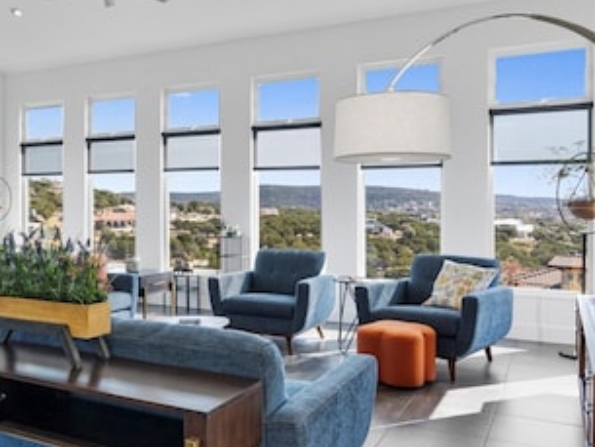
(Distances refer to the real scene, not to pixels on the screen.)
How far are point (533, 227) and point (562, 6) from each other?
81.0 inches

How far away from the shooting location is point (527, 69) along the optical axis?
270 inches

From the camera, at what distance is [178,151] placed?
8.35 meters

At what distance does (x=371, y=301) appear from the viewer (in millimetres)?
5747

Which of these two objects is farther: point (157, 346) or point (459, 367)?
point (459, 367)

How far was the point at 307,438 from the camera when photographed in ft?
7.34

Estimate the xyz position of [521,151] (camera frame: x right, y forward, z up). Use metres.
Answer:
(2.12, 6.89, 0.70)

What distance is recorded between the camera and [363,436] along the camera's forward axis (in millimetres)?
2988

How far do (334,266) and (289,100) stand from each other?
198cm

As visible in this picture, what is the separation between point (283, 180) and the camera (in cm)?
782

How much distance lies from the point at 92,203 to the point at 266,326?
3.98 meters

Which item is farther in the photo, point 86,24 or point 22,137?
point 22,137

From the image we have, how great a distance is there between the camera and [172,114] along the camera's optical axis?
27.5 feet

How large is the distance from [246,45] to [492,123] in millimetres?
2866

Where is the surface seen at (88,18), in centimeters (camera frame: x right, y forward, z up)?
(-248, 758, 245)

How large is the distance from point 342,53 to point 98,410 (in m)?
5.79

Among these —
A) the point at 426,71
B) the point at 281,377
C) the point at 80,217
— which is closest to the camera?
the point at 281,377

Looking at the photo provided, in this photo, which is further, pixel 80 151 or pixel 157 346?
pixel 80 151

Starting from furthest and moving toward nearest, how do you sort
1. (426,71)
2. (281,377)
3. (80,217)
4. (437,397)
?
(80,217) > (426,71) > (437,397) > (281,377)

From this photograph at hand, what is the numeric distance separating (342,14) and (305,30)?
540 mm

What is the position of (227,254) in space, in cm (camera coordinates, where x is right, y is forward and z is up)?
(-85, 785, -37)

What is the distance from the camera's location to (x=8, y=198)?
913 cm

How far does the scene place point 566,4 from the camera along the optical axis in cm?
657
